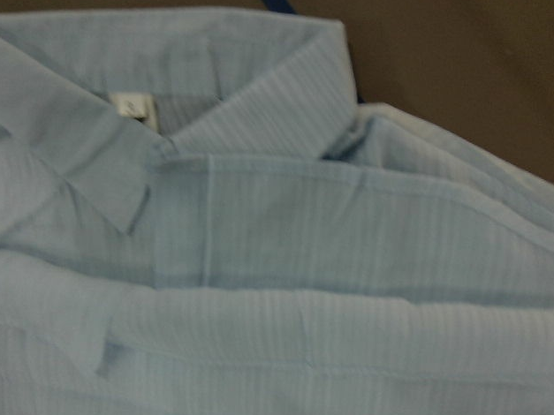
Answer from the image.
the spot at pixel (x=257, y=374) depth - 0.21 m.
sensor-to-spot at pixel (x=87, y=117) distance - 0.23 m.
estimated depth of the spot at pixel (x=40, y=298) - 0.21 m.
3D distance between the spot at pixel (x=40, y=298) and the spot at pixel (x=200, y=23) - 0.16 m.
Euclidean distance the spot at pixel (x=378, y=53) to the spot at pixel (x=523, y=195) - 0.10 m.
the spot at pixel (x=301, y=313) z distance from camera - 0.20 m.
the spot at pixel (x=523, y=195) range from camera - 0.21 m.
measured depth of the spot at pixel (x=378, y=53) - 0.20 m.
